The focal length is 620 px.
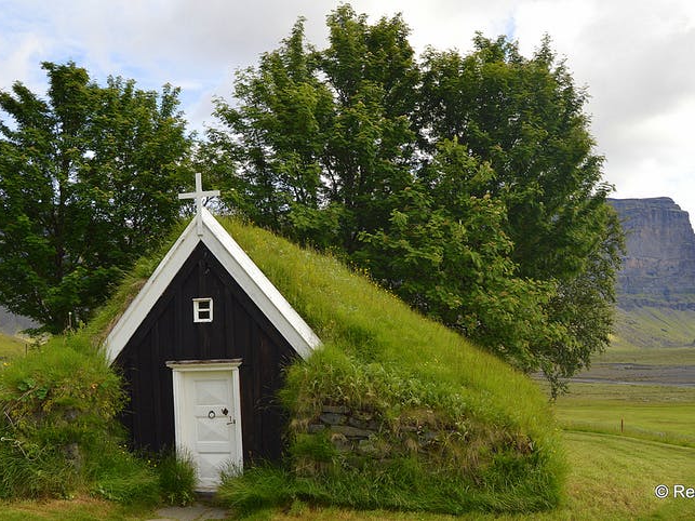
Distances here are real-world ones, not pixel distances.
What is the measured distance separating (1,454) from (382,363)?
23.3 ft

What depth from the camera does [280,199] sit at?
20712 millimetres

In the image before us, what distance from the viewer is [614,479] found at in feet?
43.4

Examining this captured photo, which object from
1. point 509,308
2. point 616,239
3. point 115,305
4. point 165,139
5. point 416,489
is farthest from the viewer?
point 616,239

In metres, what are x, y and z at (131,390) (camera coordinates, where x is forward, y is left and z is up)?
(12.23, 4.34, -2.61)

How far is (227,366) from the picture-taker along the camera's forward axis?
38.9ft

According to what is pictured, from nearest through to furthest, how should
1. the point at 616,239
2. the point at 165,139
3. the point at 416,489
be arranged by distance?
the point at 416,489 < the point at 165,139 < the point at 616,239

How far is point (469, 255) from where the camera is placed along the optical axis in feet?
61.4

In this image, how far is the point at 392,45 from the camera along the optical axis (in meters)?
25.0

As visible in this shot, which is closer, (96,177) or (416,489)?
(416,489)

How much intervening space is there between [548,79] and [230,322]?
693 inches

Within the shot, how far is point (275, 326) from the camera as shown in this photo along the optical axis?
11.8 meters

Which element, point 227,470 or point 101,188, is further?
point 101,188

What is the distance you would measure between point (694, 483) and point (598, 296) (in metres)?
18.0

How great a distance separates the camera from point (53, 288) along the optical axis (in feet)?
65.2

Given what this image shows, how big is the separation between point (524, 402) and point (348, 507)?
4076 millimetres

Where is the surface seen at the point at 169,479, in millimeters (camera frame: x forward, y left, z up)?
(11477, 3353, -4114)

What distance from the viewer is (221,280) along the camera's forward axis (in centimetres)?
1220

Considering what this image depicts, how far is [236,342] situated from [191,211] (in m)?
10.3

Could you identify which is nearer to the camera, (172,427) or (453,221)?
(172,427)

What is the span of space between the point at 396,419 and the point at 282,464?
237 cm

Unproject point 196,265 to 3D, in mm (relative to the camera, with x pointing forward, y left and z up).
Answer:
(12372, 3062, -98)

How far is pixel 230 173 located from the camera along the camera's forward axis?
2175 centimetres
